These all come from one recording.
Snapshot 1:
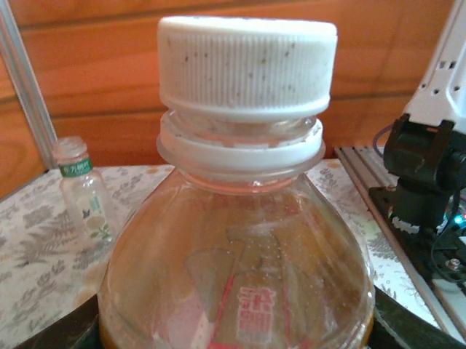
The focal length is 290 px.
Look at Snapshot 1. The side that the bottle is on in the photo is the left.
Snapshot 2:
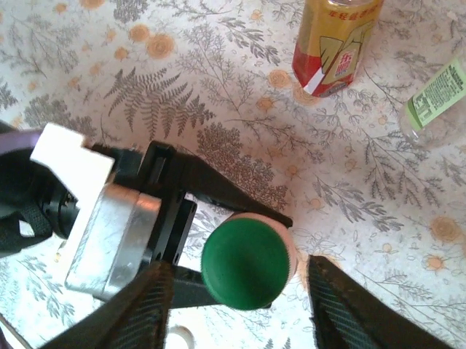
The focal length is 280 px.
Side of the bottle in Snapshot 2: right.
